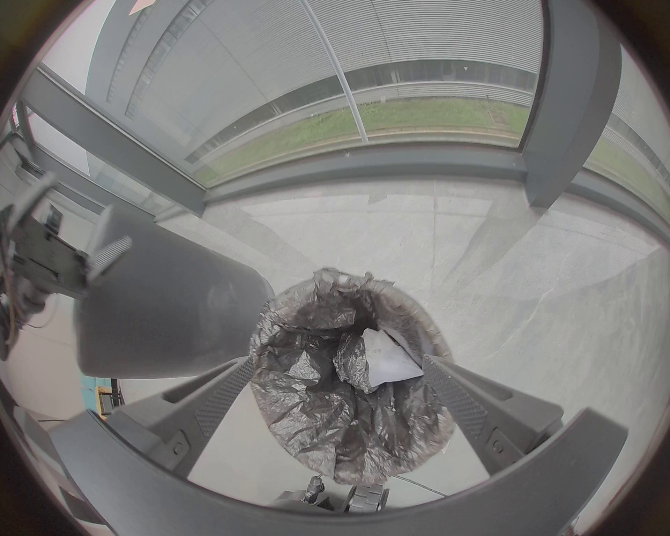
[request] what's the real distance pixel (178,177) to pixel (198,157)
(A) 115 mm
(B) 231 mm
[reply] B
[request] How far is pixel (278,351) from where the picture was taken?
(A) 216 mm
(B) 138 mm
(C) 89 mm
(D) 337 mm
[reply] A
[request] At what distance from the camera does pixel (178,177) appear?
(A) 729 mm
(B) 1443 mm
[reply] A
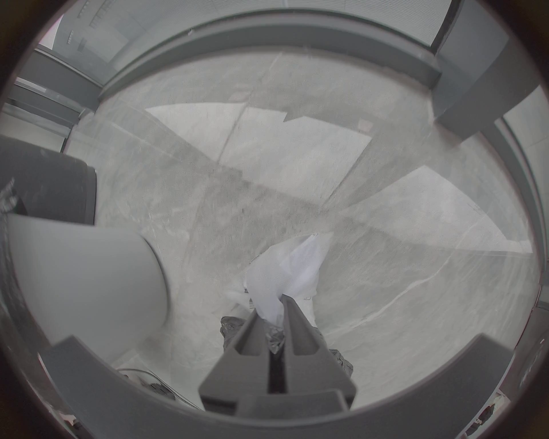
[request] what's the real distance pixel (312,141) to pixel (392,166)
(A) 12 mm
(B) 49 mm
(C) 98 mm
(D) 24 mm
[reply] C
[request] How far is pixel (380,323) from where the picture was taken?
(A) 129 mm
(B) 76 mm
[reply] A
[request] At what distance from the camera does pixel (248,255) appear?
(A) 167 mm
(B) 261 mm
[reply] A
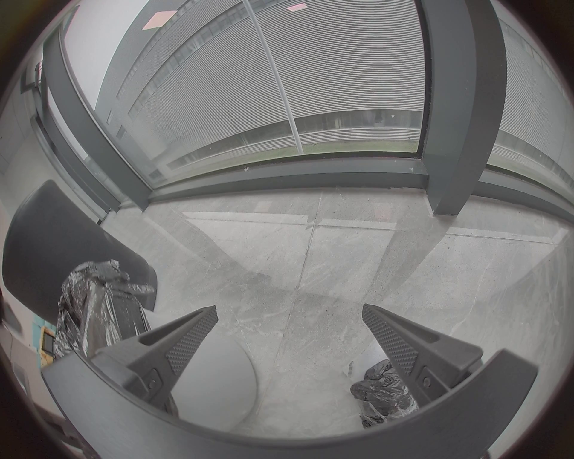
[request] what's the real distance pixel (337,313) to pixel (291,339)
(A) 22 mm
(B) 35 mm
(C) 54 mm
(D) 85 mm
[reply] D
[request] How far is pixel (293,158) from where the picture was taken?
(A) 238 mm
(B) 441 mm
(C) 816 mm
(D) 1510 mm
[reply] B
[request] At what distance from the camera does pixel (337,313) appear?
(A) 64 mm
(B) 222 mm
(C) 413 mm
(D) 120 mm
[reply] B
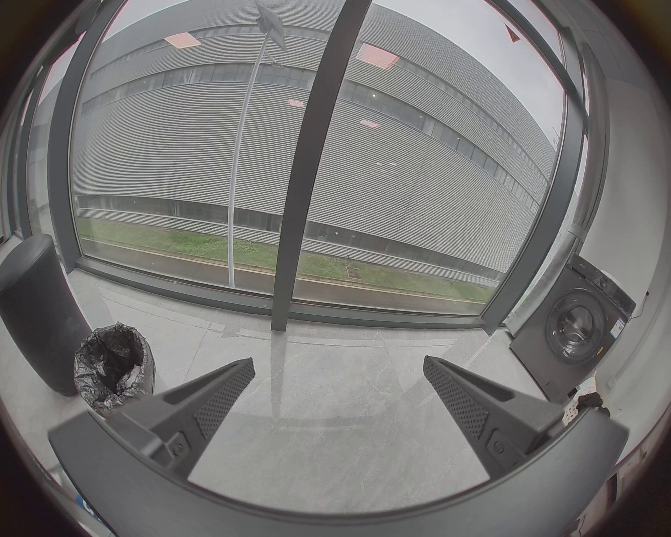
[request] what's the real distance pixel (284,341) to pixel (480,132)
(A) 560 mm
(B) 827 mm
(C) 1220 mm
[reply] C
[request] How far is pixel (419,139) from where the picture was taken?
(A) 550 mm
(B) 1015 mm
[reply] A
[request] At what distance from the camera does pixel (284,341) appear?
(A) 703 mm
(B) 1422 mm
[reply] A
